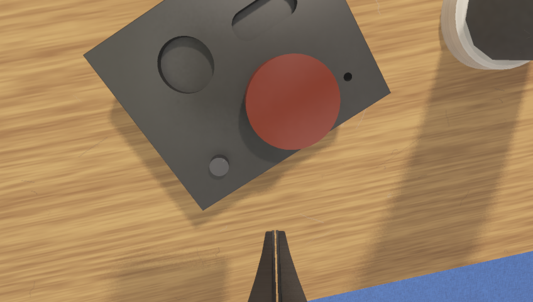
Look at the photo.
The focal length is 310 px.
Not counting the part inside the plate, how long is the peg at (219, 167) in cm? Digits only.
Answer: 0.7
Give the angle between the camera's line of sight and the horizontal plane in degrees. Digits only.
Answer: 74
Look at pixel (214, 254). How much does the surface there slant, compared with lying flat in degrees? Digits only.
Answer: 0
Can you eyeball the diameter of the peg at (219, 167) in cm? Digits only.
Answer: 1.1
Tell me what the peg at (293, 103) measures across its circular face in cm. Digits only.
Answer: 4.8
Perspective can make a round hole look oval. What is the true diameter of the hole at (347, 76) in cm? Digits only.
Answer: 0.5
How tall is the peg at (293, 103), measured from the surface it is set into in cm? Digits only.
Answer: 2.0
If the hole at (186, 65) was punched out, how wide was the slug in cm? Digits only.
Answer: 3.0
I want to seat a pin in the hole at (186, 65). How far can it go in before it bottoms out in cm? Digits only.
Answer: 0.8
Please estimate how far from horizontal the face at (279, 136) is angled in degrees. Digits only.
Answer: 0
